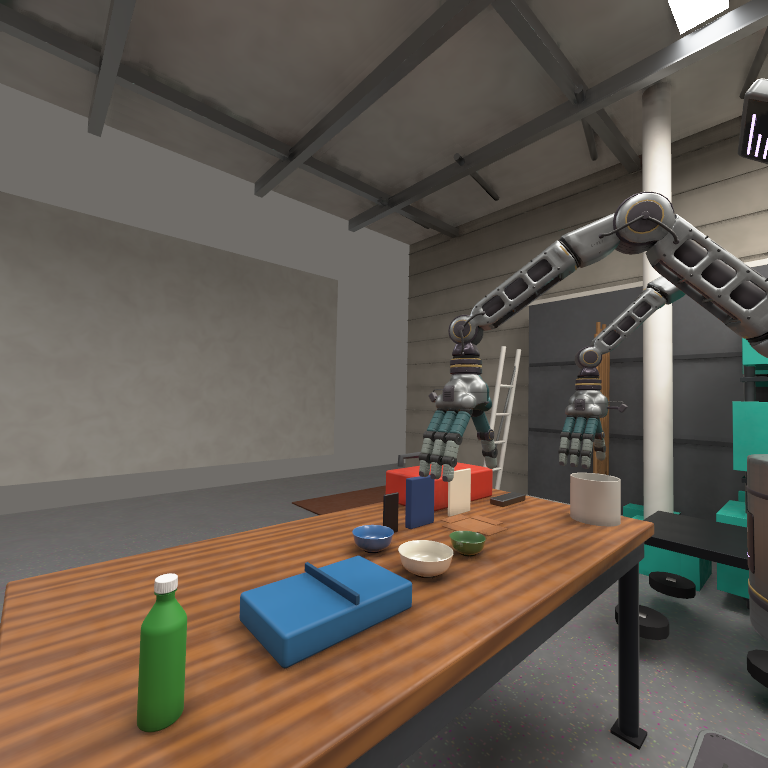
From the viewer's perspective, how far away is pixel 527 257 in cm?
509.3

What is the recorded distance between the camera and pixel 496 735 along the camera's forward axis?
4.954 ft

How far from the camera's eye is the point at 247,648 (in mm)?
730

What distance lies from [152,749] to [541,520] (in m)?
1.398

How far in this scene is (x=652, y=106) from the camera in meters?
3.252

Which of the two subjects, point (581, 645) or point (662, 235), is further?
point (581, 645)

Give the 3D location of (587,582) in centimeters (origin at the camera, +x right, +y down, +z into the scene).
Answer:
(57.8, 56.4, 111.0)

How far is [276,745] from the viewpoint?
0.528 meters

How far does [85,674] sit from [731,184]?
17.326ft

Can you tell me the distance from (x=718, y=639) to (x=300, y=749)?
2.716 metres

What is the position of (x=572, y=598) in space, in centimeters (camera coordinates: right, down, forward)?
(52.6, 59.8, 108.9)

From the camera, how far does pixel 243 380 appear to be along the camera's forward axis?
7.512m

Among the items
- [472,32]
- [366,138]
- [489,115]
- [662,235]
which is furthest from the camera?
[366,138]

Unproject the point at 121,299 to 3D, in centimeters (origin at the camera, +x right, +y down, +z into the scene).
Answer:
(-417.8, -134.5, 621.7)

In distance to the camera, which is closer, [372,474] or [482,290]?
[482,290]

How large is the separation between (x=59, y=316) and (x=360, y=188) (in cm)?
477.2

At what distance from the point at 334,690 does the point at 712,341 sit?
4.088m

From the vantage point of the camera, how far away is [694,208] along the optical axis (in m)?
3.804

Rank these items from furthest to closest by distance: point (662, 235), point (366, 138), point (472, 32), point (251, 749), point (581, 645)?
1. point (366, 138)
2. point (472, 32)
3. point (581, 645)
4. point (662, 235)
5. point (251, 749)

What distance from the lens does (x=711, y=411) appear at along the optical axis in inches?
132.02

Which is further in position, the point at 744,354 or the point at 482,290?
the point at 482,290

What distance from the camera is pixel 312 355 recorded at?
8540 millimetres

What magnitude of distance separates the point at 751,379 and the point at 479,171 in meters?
3.411
